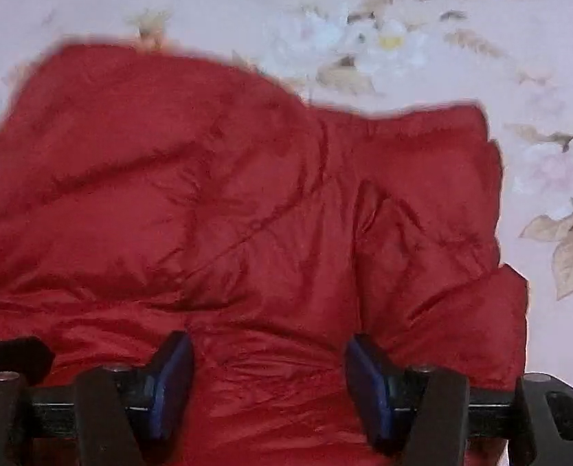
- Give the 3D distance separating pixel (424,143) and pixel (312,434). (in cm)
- 13.0 centimetres
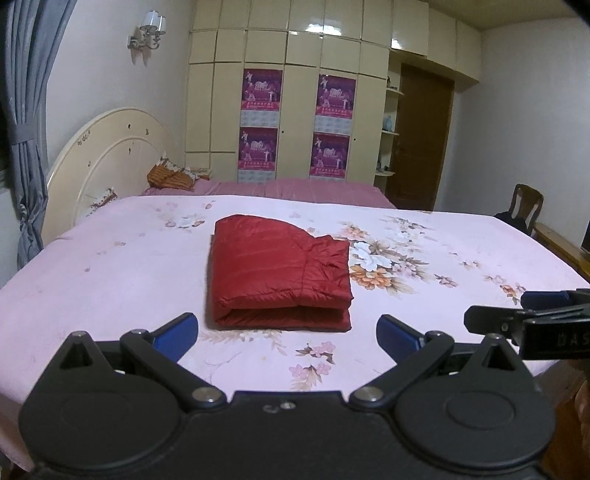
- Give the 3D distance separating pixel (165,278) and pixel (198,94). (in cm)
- 250.6 centimetres
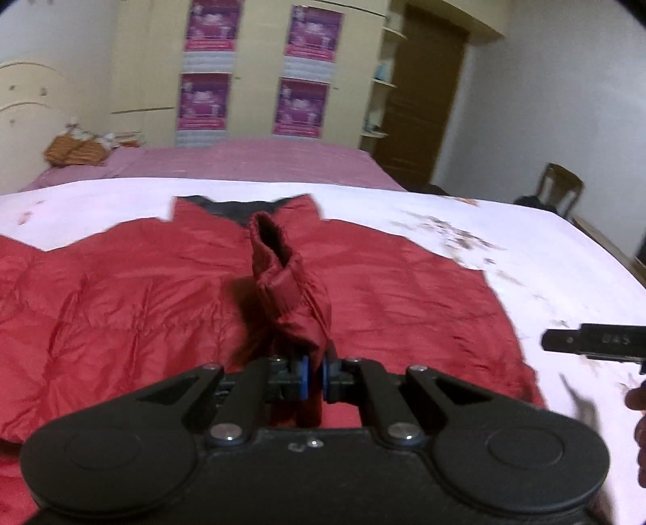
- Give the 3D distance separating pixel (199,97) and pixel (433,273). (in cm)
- 219.7 centimetres
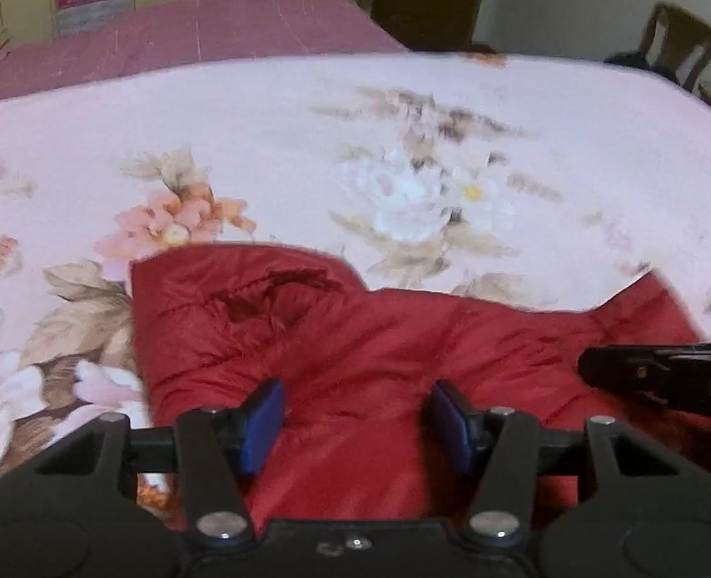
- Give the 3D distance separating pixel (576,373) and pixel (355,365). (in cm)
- 9.0 centimetres
